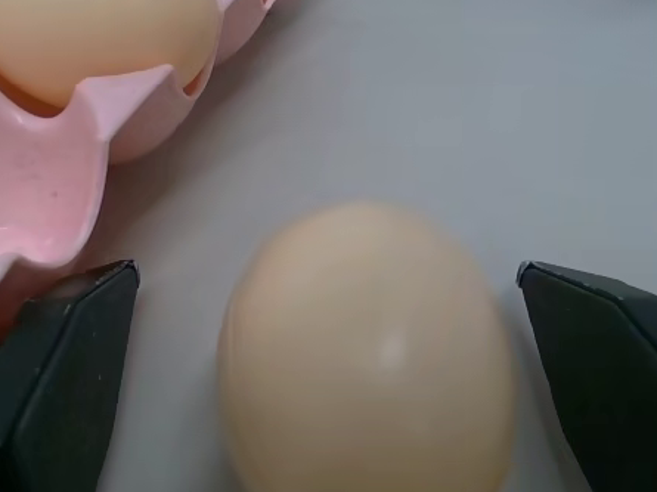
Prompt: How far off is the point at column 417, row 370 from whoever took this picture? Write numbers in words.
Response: Sixty-eight millimetres

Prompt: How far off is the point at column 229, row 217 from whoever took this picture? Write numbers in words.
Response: One hundred nineteen millimetres

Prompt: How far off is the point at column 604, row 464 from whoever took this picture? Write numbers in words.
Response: Seventy-eight millimetres

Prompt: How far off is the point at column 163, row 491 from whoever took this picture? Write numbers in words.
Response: Eighty-two millimetres

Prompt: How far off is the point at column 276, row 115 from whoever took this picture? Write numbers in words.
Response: One hundred forty-six millimetres

